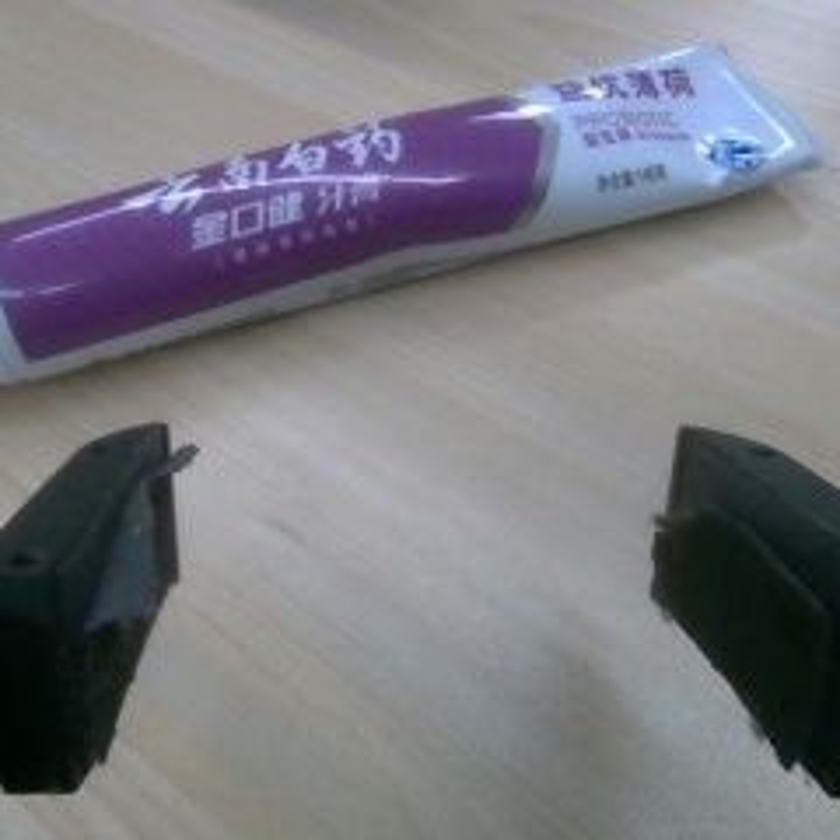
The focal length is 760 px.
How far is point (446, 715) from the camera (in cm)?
12.3
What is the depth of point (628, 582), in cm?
13.2
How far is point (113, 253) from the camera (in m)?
0.137
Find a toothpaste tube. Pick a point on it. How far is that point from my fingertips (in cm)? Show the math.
Where the fingertips would meet: at (408, 464), depth ≈ 11.2 cm
Toothpaste tube: at (327, 218), depth ≈ 14.3 cm
Forward = object depth - fingertip depth = 14.3 - 11.2 = 3.1 cm
Right of the fingertips ≈ -1.3 cm
Down from the fingertips ≈ -4.4 cm
Distance = √(forward² + right² + down²) = √(3.1² + (-1.3)² + (-4.4)²) = 5.5 cm
